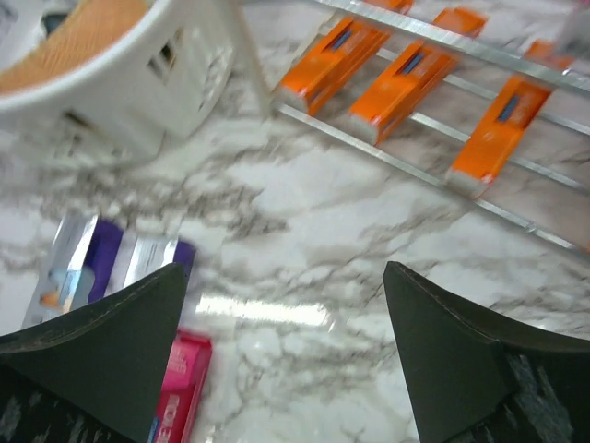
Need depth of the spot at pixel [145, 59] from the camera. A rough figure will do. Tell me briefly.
I'd say 12 in.
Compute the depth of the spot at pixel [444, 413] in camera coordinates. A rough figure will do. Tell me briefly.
I'd say 4 in.
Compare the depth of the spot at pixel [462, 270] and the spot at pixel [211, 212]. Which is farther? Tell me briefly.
It's the spot at pixel [211, 212].
